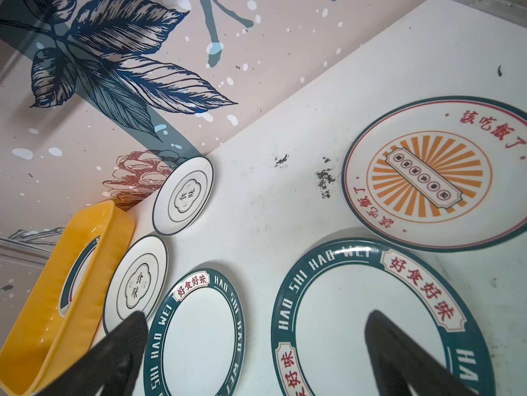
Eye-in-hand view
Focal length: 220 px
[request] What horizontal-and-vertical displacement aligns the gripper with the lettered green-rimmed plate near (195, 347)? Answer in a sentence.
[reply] To point right at the lettered green-rimmed plate near (195, 347), I need to shift 8.4 centimeters to the left and 23.1 centimeters down.
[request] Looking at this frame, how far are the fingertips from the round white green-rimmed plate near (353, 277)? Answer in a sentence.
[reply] The gap between the jaw tips and the round white green-rimmed plate near (353, 277) is about 18.4 centimeters.
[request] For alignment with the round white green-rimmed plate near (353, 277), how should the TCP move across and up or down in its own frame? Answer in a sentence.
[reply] To line the gripper up with the round white green-rimmed plate near (353, 277) in its own frame, it should move 10.7 centimeters to the right and 9.6 centimeters down.
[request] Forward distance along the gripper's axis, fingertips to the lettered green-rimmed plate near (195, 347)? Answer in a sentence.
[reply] The remaining forward travel before the fingers are even with the lettered green-rimmed plate near (195, 347) is 12.6 centimeters.
